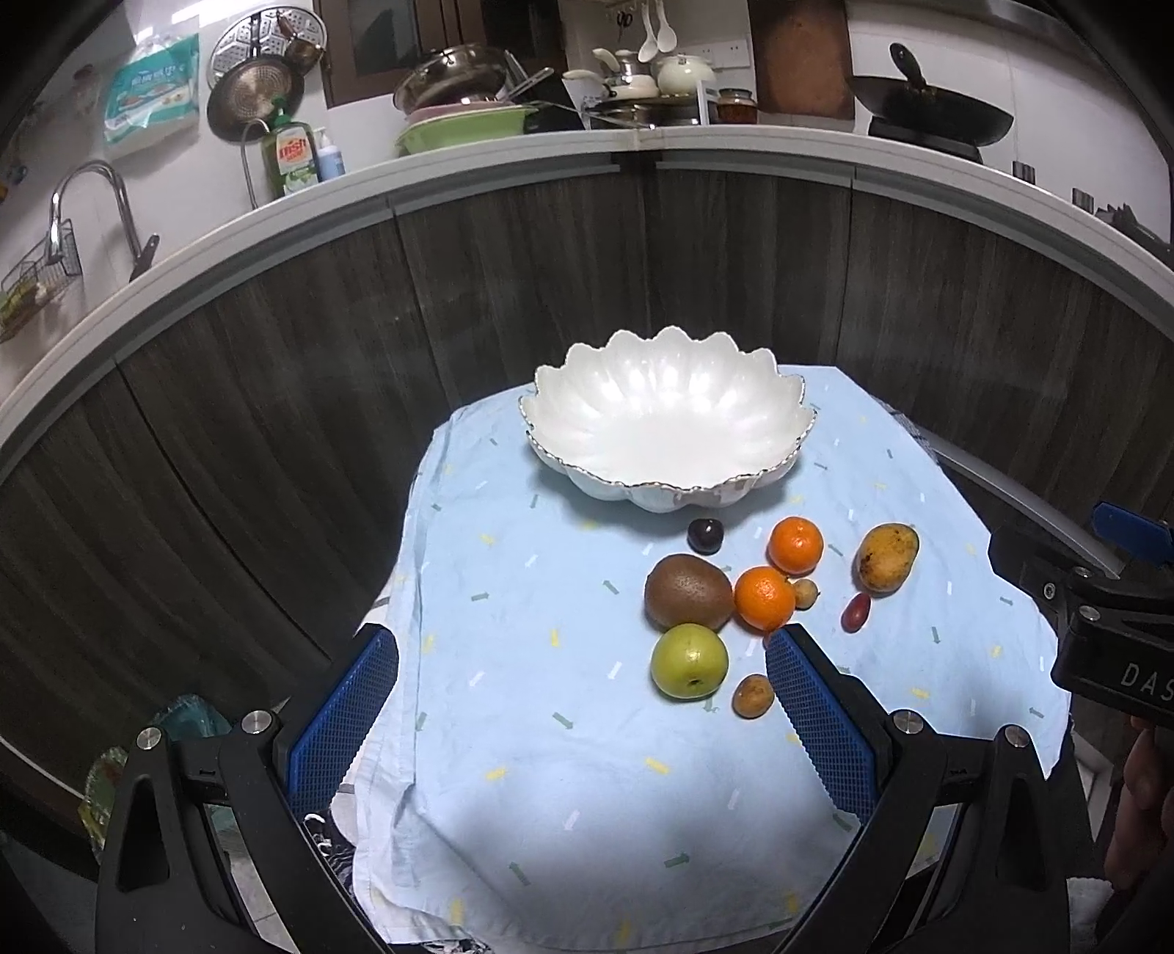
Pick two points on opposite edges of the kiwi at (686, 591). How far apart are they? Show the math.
Real span ~ 5.9 cm
Edge pixels: (644, 591), (732, 592)
Span in the image = sqrt((732 - 644)**2 + (592 - 591)**2) = 88 px
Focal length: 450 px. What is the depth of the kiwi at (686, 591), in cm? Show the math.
Distance = focal length * real span / span in the image = 450 * 5.9 / 88 = 30.2 cm
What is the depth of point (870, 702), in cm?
6.9
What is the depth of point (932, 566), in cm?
30.0
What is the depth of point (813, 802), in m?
0.197
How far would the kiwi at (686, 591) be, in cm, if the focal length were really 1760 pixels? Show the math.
Distance = focal length * real span / span in the image = 1760 * 5.9 / 88 = 118.0 cm
